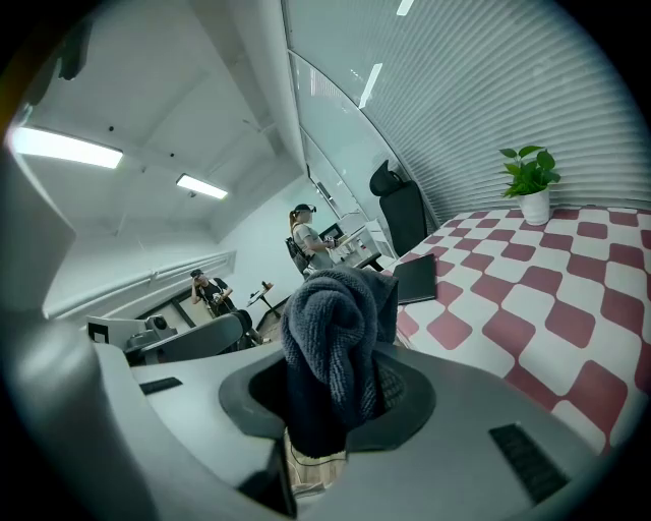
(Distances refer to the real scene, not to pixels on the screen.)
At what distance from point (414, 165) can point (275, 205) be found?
3.488 meters

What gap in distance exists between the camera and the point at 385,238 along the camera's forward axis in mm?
1384

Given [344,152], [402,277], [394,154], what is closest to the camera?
[402,277]

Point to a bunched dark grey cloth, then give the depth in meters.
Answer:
[335, 342], 0.067 meters

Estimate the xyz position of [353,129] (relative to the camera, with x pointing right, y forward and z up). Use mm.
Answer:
(189, 929, 970)

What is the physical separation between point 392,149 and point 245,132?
9.063 ft

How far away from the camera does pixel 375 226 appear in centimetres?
141.9

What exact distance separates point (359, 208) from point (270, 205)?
102.05 inches

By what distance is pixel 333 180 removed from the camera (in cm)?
216.7

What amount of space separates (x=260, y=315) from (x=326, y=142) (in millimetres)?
4041

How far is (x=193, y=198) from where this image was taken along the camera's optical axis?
2.563m

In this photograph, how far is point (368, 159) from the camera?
1.056 m

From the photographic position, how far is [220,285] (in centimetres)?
248.4

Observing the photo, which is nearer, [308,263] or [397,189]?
[397,189]

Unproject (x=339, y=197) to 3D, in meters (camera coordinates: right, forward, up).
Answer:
(0.189, 2.482, 1.056)

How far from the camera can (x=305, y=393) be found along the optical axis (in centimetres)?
6.5

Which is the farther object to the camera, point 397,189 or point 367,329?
point 397,189

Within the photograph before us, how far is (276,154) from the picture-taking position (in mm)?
3222
